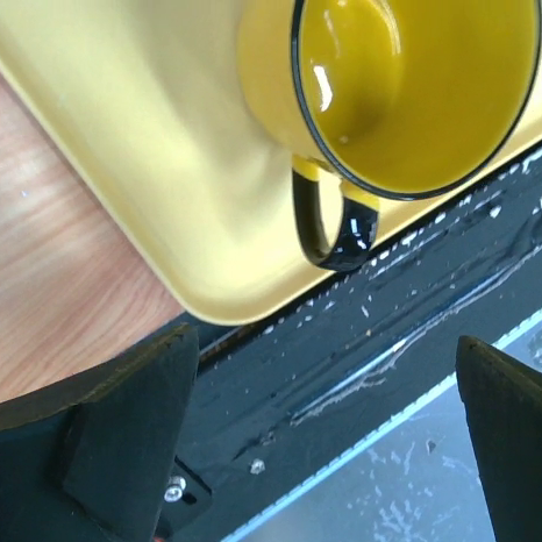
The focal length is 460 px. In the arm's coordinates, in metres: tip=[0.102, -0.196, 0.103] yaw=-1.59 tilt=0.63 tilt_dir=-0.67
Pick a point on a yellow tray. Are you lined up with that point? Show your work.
Yellow tray: pixel (127, 80)
Going straight down, the gripper lands at: (253, 255)
Error right in the image ≈ -0.049 m
Error up in the image ≈ 0.080 m
Image right, in the arm's axes = (cos(yaw), sin(yaw)) = (cos(-1.59), sin(-1.59)) = (-0.019, -1.000)
Image up, in the arm's axes = (-sin(yaw), cos(yaw)) = (1.000, -0.019)
Move = error right × image right + error up × image up = -0.049 × (-0.019, -1.000) + 0.080 × (1.000, -0.019) = (0.081, 0.047) m
Target = tip + move = (0.102, -0.196) + (0.081, 0.047) = (0.183, -0.149) m
Length of the move = √(0.081² + 0.047²) = 0.094 m
Lined up (within 0.02 m)? 0.094 ≥ 0.02, so no
